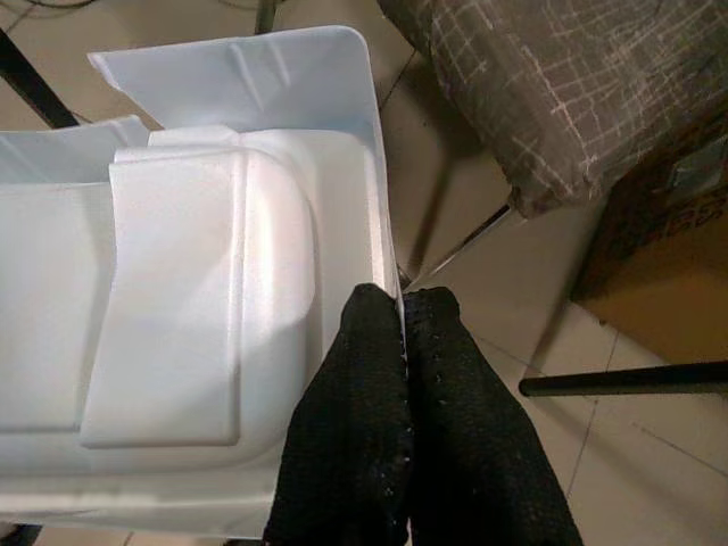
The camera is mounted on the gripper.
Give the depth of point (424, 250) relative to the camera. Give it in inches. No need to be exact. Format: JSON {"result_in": 29}
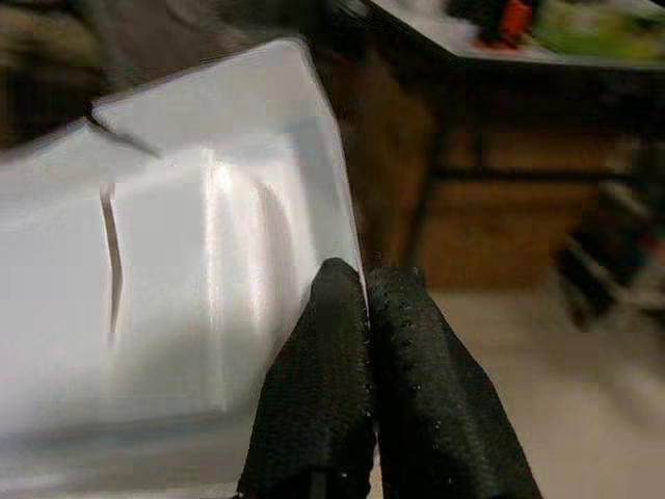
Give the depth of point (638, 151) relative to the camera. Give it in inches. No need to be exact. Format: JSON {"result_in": 36}
